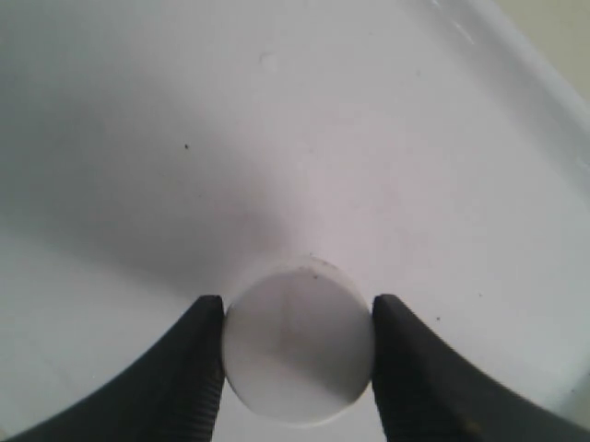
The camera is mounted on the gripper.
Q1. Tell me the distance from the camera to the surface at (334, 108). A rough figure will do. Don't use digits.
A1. Fifteen centimetres.

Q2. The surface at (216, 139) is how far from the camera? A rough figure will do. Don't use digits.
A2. Fourteen centimetres.

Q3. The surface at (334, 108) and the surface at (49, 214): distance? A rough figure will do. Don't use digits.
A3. Nine centimetres.

